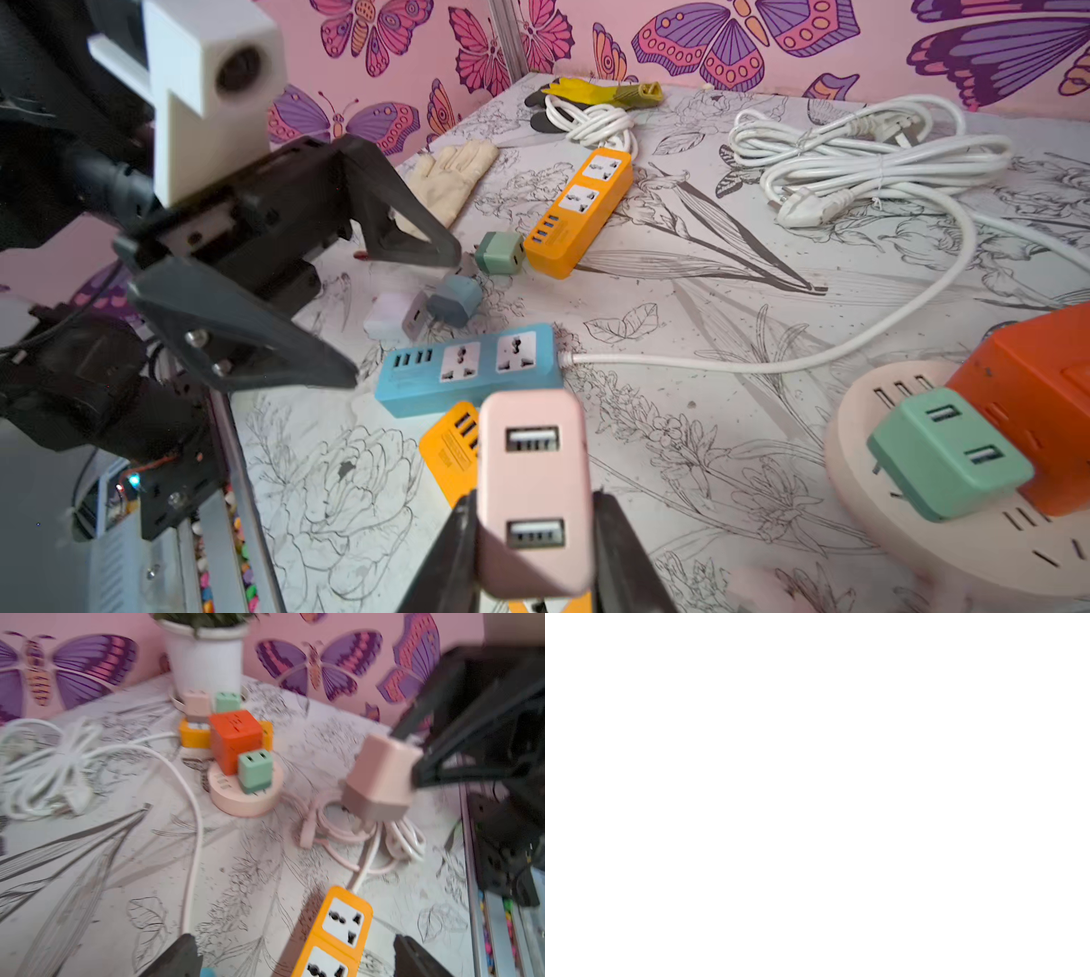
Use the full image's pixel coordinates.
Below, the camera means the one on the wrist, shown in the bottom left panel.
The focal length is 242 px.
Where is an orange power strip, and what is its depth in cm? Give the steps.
Pixel: (331, 958)
Edges: (302, 950), (358, 973)
Span in pixels = √((358 - 302)² + (973 - 950)²) = 61 px
Real span ≈ 4.8 cm
Depth = focal length × real span / span in pixels = 242 × 4.8 / 61 = 19.0 cm
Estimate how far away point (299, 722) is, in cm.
51.6
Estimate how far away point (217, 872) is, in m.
0.27
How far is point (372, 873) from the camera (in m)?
0.30
